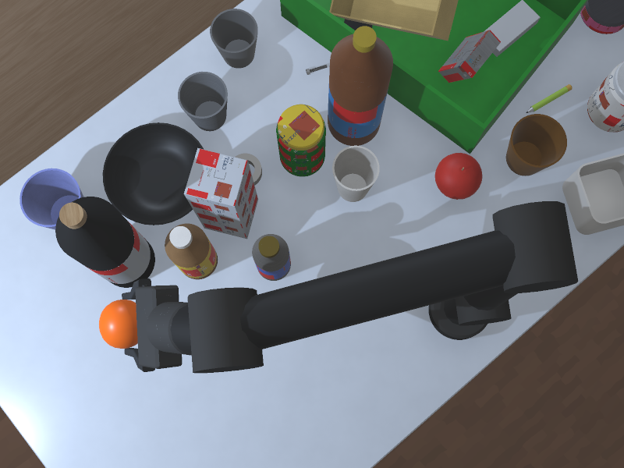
Compare the depth of the spot at pixel (x=312, y=15) and the bottle seen at (x=104, y=241); which is closer to the camera?
=> The bottle seen at (x=104, y=241).
Which has the lower depth value, the box seen at (x=469, y=56) or the spot at pixel (x=84, y=233)?
=> The spot at pixel (x=84, y=233).
what depth is the spot at pixel (x=235, y=208) at
(Unit: feet)
=> 3.7 ft.
which is deeper the cup seen at (x=235, y=37) or the spot at pixel (x=24, y=151)
=> The spot at pixel (x=24, y=151).
please estimate depth for the spot at pixel (x=51, y=173)
(Unit: feet)
=> 4.1 ft.
Is the spot at pixel (x=202, y=129) in excess of 3 ft from the lens? Reply YES or NO.
=> YES.
depth of the spot at pixel (x=76, y=328)
(Unit: feet)
=> 4.2 ft.
Work out how far the box seen at (x=469, y=56) is from the bottle seen at (x=104, y=241). (Unit: feet)
=> 2.1 ft.
